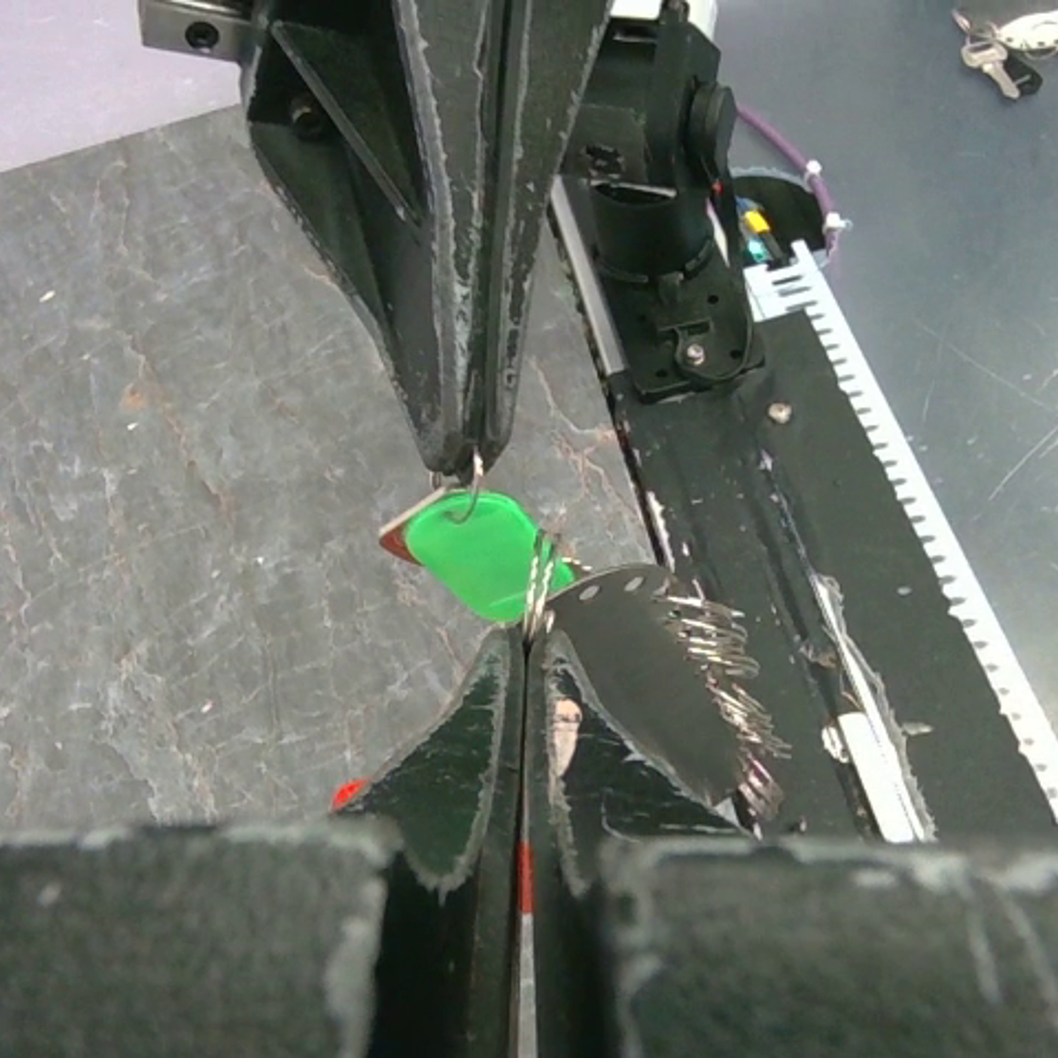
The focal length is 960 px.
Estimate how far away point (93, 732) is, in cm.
45.5
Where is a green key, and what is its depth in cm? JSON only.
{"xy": [474, 545], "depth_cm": 16.7}
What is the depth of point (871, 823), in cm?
37.9
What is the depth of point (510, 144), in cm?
14.3
